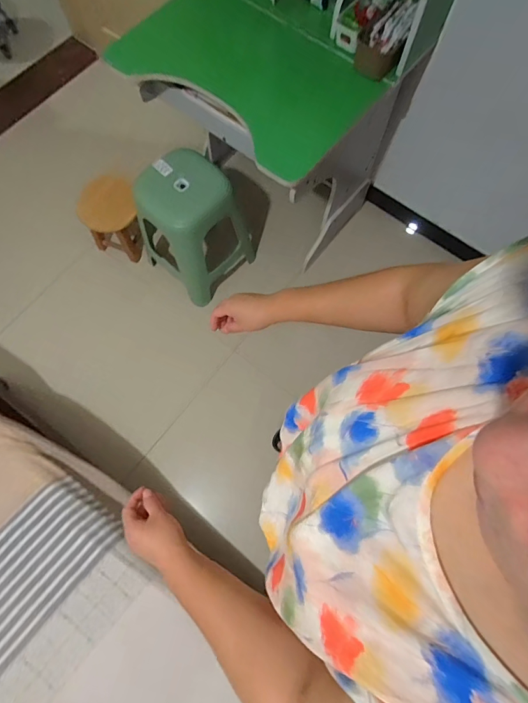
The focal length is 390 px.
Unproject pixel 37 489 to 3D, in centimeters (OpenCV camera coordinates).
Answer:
(-58.9, 35.8, 101.3)

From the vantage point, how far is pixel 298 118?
49.02 inches

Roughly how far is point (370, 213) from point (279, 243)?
40.4cm

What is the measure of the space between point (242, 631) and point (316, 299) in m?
0.42

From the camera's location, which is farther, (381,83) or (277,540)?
(381,83)

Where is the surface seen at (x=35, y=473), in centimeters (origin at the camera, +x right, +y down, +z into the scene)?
(-60.4, 32.3, 103.0)

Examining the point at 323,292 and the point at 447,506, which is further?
the point at 323,292

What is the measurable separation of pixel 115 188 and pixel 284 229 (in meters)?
0.66

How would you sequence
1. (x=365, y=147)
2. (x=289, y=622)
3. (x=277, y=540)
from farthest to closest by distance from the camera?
1. (x=365, y=147)
2. (x=277, y=540)
3. (x=289, y=622)

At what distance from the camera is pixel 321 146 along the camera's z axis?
1335 mm

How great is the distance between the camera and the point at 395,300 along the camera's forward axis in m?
0.50

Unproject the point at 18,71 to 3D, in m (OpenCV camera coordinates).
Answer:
(-1.165, -1.331, 1.847)

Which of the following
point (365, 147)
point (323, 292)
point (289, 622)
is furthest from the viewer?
point (365, 147)

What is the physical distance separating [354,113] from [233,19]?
419 millimetres

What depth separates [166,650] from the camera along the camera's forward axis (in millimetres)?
904

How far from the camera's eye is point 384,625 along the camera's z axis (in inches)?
9.61

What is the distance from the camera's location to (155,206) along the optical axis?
1.23m

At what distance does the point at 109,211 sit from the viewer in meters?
1.39

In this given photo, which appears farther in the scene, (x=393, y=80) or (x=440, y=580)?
(x=393, y=80)

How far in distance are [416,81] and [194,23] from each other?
69.0 cm

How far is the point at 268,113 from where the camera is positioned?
125.4 cm

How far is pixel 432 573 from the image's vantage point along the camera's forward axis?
0.23 metres

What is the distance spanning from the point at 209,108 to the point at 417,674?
1.25 m
